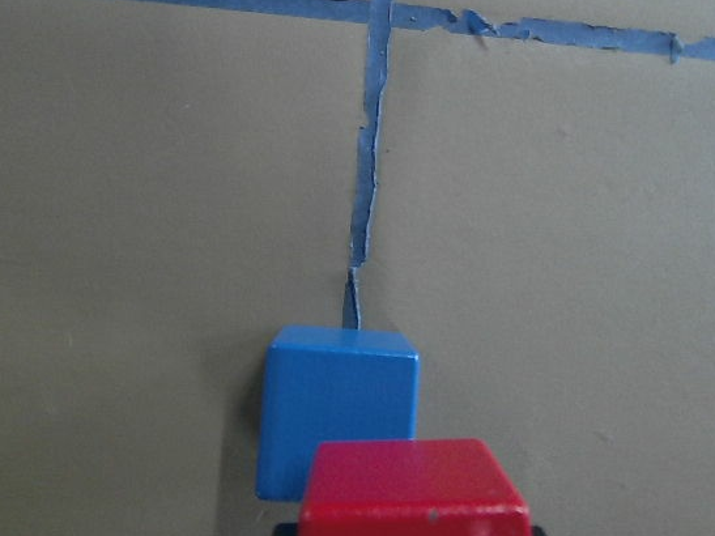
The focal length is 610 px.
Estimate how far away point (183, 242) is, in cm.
24.3
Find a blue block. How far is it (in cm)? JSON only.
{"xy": [337, 415], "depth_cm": 19.9}
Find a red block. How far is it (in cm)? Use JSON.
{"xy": [415, 488], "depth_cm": 14.1}
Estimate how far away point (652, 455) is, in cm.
25.3
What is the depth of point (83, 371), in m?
0.24
